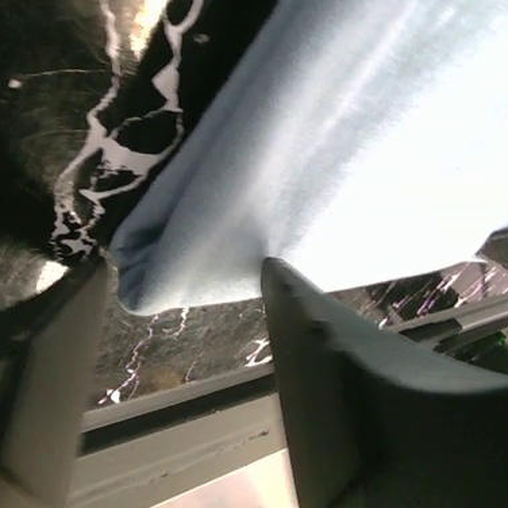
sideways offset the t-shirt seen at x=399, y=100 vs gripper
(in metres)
0.060 metres to the right.
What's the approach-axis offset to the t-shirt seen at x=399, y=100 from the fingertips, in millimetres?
About 31 millimetres.
